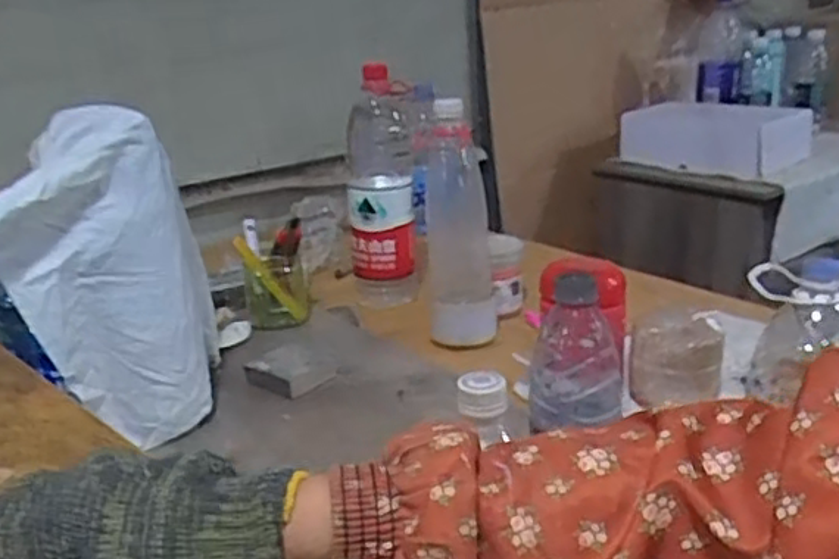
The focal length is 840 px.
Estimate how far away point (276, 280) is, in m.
1.041
